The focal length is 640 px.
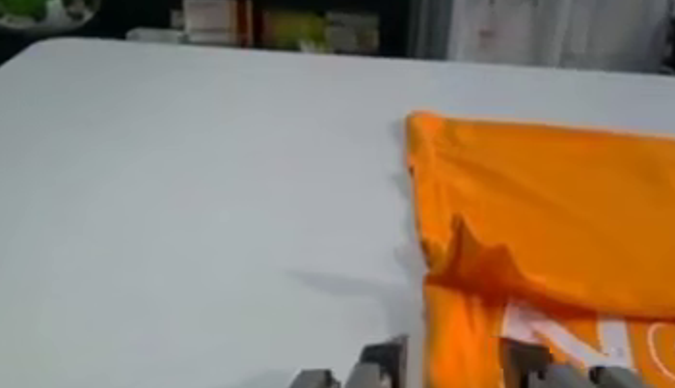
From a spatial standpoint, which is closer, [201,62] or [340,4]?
[201,62]

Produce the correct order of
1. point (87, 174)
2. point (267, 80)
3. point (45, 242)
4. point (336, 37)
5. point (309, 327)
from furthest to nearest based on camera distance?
point (336, 37) → point (267, 80) → point (87, 174) → point (45, 242) → point (309, 327)

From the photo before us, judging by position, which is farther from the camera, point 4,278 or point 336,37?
point 336,37

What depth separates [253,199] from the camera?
380 mm

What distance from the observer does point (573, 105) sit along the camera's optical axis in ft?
1.758

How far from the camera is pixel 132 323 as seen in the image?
11.22 inches

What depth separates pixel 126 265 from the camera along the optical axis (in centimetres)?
32.2

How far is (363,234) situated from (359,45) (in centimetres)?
149.4

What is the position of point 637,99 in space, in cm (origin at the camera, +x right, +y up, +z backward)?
(27.7, 8.8, -55.4)

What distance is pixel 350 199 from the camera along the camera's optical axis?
383 millimetres

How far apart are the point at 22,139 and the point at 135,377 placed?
245 mm

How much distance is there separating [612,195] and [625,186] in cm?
2.2

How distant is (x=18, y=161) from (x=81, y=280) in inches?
5.52

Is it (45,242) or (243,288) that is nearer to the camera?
(243,288)

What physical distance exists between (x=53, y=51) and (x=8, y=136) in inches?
7.01

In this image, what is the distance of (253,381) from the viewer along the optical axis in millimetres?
256

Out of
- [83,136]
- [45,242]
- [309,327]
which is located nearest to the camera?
[309,327]

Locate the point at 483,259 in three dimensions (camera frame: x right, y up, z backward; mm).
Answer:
(67, -30, -282)

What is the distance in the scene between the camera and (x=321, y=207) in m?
0.373

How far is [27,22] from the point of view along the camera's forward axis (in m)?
1.628

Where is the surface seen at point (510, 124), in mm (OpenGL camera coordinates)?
(134, 54, -480)

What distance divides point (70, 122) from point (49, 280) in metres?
0.185

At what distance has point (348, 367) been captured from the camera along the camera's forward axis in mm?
262
